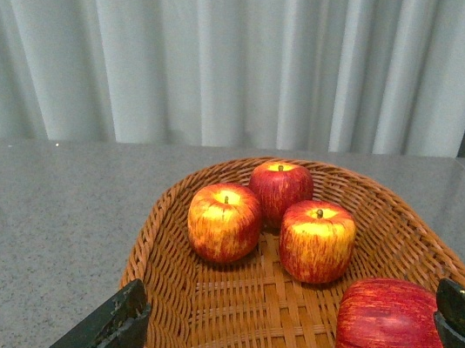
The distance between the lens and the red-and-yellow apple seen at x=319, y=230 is 28.0 cm.
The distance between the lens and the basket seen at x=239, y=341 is 25.2 cm.
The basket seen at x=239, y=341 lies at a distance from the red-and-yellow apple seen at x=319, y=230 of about 10.5 cm.
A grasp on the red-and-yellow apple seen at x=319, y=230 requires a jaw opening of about 6.3 cm.
